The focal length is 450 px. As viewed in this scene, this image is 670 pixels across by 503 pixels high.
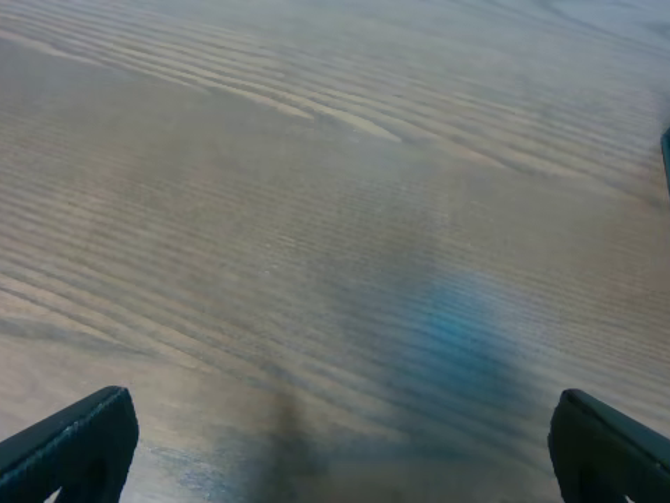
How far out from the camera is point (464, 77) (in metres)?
0.35

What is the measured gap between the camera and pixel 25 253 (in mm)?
228

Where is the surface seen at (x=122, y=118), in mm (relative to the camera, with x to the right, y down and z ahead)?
(-136, -85, 290)

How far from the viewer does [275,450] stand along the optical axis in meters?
0.18

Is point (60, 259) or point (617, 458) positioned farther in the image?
point (60, 259)

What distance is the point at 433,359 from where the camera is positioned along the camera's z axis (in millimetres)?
211

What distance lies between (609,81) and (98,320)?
400 mm

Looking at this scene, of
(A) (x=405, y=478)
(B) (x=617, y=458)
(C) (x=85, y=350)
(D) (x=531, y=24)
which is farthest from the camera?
(D) (x=531, y=24)

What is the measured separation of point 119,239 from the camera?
23.6cm

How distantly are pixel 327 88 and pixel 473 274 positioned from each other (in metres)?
0.17

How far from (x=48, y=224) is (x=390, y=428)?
202 millimetres

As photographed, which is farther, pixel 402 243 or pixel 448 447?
pixel 402 243

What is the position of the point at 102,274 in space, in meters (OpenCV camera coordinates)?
(-0.115, 0.011, 0.224)

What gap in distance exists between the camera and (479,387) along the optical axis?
0.674 feet

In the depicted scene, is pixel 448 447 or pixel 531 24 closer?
pixel 448 447

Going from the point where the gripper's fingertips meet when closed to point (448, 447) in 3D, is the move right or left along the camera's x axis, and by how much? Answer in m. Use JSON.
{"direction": "right", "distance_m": 0.048}

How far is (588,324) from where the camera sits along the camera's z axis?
22.8 centimetres

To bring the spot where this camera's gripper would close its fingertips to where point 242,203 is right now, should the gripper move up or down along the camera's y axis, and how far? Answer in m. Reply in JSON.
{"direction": "up", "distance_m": 0.061}

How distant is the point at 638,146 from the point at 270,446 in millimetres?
315

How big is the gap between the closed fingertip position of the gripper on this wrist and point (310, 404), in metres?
0.11

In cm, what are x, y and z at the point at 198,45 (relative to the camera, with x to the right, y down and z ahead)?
(-10.3, -15.6, 34.2)

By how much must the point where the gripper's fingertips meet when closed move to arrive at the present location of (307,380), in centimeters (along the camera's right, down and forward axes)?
(-1.2, 2.3, 10.6)

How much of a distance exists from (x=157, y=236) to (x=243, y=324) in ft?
0.23

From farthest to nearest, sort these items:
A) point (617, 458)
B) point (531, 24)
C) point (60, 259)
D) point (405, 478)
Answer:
point (531, 24), point (60, 259), point (405, 478), point (617, 458)

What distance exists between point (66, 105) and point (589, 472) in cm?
33.4

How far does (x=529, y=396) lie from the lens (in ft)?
0.67

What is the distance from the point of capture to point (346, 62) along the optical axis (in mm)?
345
